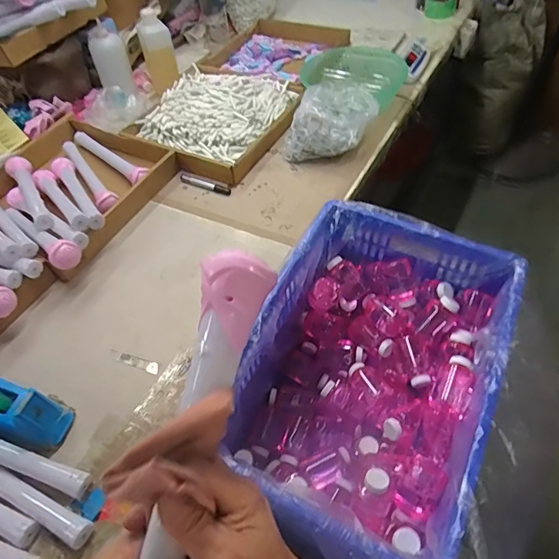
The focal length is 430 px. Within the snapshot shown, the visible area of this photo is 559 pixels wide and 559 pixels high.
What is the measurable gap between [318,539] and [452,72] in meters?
2.011

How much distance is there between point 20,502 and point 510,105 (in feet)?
7.681

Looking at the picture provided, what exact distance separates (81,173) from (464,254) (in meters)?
0.901

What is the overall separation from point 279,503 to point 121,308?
0.475 meters

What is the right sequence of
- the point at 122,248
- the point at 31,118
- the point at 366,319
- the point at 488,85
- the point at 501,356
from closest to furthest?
the point at 501,356 < the point at 366,319 < the point at 122,248 < the point at 31,118 < the point at 488,85

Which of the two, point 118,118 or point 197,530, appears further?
point 118,118

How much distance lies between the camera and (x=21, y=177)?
3.367 ft

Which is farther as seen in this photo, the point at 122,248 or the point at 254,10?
the point at 254,10

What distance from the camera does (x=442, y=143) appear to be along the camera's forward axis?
2.098m

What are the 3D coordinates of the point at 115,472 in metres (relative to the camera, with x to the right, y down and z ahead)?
(-0.091, 0.107, 0.239)

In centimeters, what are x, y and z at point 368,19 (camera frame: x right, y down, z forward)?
(33.6, -98.2, 163.7)

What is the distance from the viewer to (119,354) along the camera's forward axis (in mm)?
769

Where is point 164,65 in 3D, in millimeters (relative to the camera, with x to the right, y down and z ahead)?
(-359, -669, 1352)

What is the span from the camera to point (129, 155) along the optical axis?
3.721 ft

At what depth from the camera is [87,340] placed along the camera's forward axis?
790 mm

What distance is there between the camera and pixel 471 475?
51.7 cm

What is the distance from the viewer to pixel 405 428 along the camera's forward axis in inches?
28.30

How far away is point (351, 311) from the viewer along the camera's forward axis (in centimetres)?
85.7

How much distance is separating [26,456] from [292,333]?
470 mm

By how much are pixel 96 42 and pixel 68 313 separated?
862 millimetres

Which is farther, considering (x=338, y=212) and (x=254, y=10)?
(x=254, y=10)

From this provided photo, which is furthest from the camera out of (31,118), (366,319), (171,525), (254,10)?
(254,10)

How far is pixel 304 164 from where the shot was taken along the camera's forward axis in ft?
3.518
